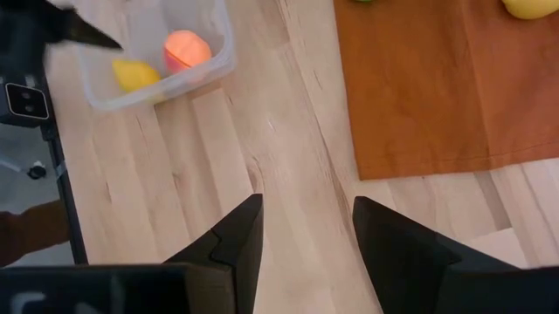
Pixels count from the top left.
Operator: From where this photo was taken, how far away is pixel <412, 112>, in inches?
Robot: 11.2 in from the camera.
Operator: what depth is pixel <420, 30> at
[inches]
Robot: I'd say 11.2 in.
Operator: please estimate depth for the box near <149, 52>
[inches]
Robot: About 14.1 in from the camera.
